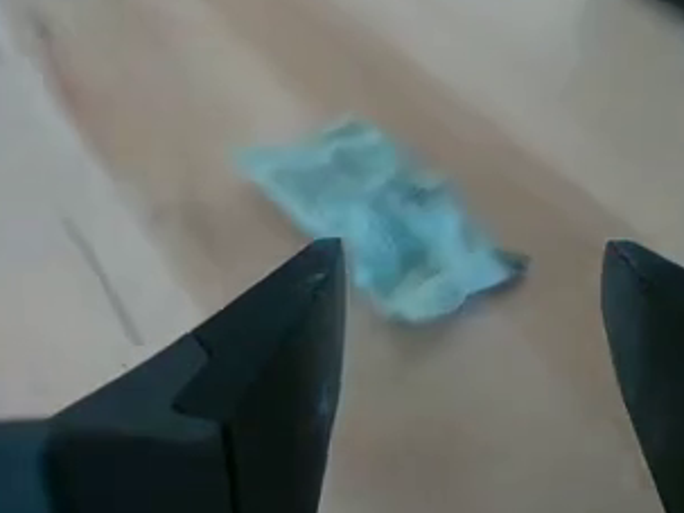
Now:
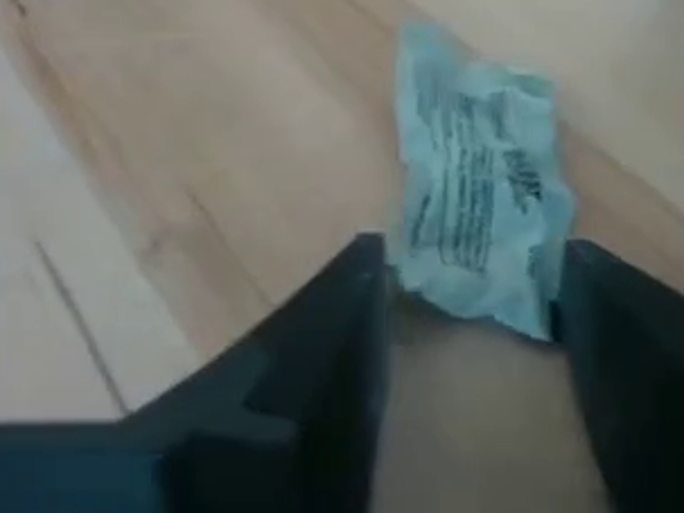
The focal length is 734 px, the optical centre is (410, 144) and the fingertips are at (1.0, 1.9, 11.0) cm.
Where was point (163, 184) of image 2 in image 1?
[164, 175]
